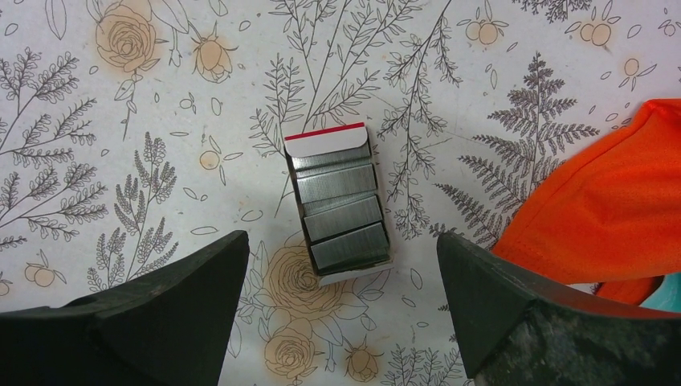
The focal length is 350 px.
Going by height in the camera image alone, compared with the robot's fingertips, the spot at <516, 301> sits lower.
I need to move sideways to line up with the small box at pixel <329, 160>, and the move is 0.006 meters left.
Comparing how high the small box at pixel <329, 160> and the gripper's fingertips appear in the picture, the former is higher.
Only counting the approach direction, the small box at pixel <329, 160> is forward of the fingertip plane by 0.035 meters.
